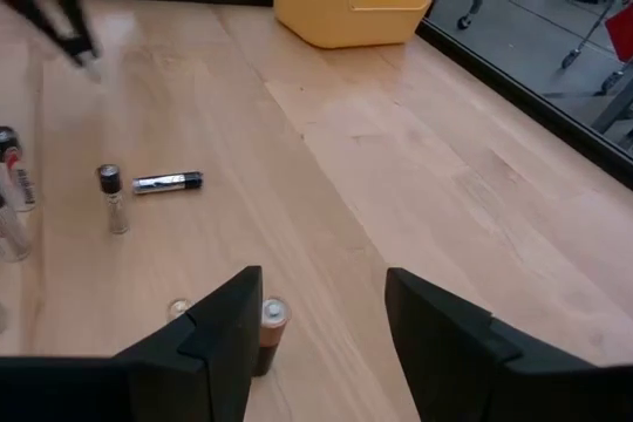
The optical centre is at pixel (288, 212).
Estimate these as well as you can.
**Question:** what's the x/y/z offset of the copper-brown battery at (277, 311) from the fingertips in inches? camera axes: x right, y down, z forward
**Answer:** -0.6, 0.7, 1.4

